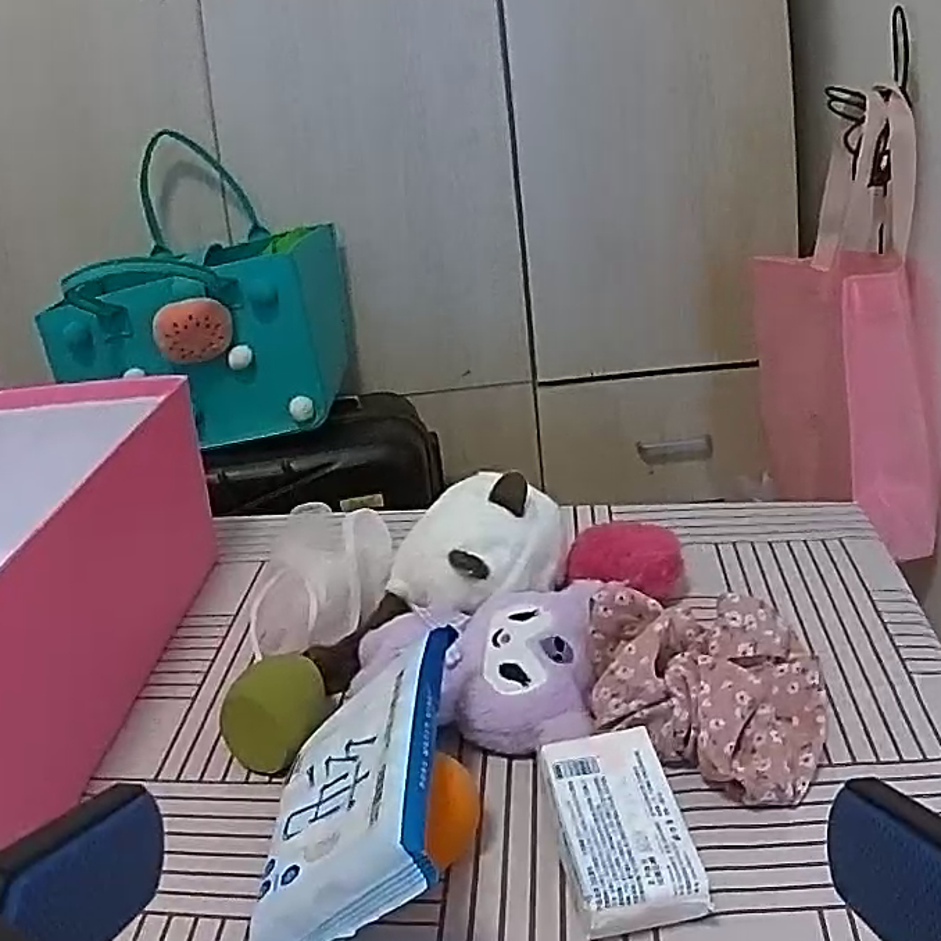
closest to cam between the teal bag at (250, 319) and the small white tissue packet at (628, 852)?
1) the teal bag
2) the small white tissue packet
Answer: 2
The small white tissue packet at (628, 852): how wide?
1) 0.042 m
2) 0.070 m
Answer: 1
